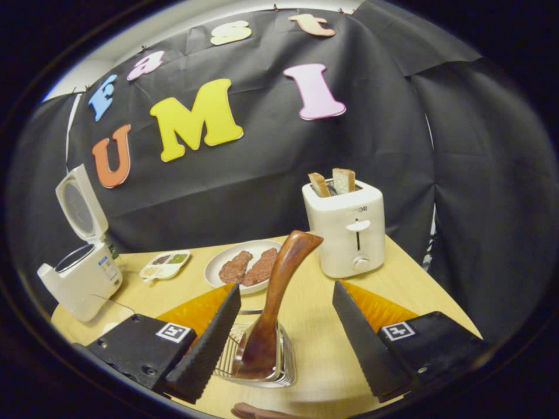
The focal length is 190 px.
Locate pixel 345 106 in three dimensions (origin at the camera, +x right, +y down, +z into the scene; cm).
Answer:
(23.1, -41.5, 53.6)

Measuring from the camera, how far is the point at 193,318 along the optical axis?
8.3 centimetres

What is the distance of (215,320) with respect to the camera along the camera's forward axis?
8.5 cm

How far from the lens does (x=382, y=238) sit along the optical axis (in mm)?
283

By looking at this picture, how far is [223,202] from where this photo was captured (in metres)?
0.65

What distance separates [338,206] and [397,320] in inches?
8.24

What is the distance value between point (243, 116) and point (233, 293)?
2.069 ft

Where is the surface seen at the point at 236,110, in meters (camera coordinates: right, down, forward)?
(-0.154, -0.398, 0.563)

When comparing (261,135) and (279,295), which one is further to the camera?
(261,135)

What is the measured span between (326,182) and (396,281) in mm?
285

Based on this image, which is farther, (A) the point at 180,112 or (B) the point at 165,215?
(B) the point at 165,215

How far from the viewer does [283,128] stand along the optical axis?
22.59 inches

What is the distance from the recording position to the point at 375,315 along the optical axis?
0.08 meters

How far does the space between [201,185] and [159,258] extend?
330 millimetres

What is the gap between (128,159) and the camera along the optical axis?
566 millimetres

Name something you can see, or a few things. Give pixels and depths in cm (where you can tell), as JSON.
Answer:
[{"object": "small divided sauce dish", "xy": [165, 265], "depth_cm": 45.6}, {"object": "wire chopstick holder", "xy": [287, 363]}, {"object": "dark wooden spoon", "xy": [278, 297], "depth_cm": 14.2}, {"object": "cooker", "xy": [81, 273]}, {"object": "white toaster", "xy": [346, 227], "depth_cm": 26.9}]

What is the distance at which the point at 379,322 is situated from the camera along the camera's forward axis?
0.242ft

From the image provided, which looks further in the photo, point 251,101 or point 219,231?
point 219,231
